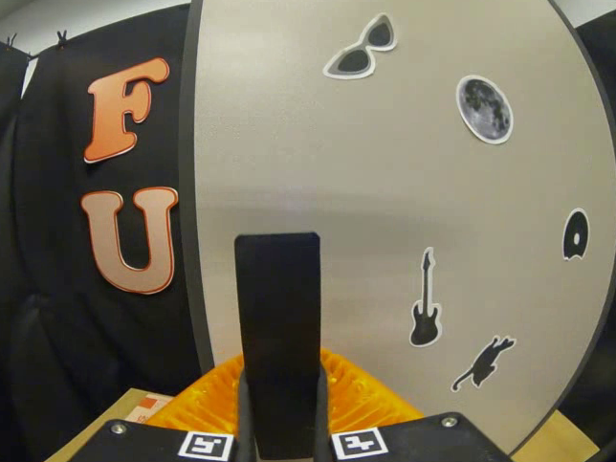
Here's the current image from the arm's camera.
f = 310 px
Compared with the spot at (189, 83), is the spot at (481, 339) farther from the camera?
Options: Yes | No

Yes

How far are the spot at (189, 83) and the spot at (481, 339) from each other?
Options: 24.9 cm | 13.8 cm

24.9 cm

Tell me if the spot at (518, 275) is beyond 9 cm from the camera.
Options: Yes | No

Yes

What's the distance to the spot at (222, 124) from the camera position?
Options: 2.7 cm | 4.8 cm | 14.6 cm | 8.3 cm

14.6 cm

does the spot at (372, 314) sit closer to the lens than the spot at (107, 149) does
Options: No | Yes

Yes

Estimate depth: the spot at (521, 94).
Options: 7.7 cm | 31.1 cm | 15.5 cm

15.5 cm

